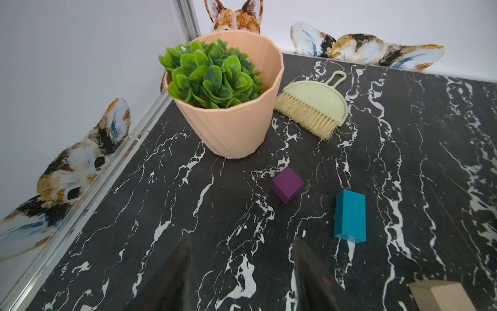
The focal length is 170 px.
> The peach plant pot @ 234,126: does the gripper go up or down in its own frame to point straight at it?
Up.
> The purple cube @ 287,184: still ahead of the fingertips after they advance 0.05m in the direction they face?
Yes.
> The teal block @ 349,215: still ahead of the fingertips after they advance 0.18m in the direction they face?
No.
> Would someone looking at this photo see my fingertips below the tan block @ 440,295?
No.
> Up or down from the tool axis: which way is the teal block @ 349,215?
Down.
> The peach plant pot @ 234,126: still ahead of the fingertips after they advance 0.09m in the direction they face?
Yes.
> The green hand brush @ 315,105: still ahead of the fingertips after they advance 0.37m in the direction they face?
No.
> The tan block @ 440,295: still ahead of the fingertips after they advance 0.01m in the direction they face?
Yes.
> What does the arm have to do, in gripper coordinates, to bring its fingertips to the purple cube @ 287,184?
0.056m right, 0.046m down and 0.117m forward.
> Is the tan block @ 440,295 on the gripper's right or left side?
Right.
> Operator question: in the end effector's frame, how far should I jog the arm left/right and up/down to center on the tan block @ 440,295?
0.178m right and 0.091m down.
